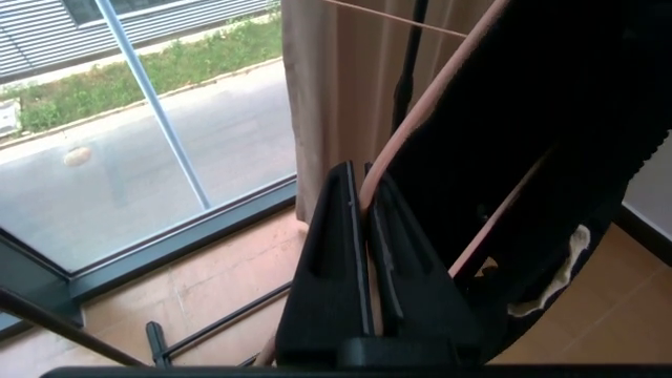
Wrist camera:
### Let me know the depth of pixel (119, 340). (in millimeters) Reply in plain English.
Looks like 1131 mm.

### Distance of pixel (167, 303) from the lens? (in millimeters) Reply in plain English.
Roughly 1212 mm.

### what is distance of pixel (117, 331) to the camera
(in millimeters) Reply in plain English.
Close to 1151 mm.

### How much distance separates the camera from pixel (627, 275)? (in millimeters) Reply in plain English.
I'd estimate 1286 mm.

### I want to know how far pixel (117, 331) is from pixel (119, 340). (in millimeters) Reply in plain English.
Around 36 mm, point to point.

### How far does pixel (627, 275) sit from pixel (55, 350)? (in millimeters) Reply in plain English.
Around 2040 mm.

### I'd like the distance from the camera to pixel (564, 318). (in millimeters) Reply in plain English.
It's 1186 mm away.

